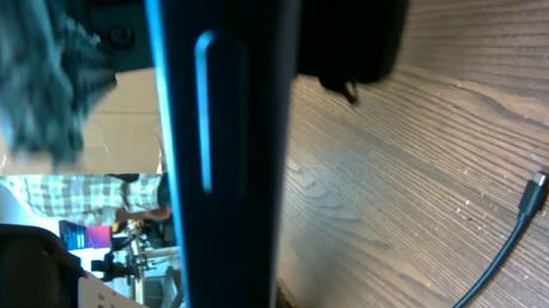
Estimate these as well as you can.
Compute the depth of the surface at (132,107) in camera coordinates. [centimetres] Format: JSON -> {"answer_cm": 102.1}
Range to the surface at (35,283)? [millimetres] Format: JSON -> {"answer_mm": 280}
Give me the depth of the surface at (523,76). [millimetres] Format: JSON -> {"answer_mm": 259}
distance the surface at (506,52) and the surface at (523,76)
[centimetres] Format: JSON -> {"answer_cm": 2.1}
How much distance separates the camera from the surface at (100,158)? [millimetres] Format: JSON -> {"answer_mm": 1007}
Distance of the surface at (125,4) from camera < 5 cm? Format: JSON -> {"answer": false}
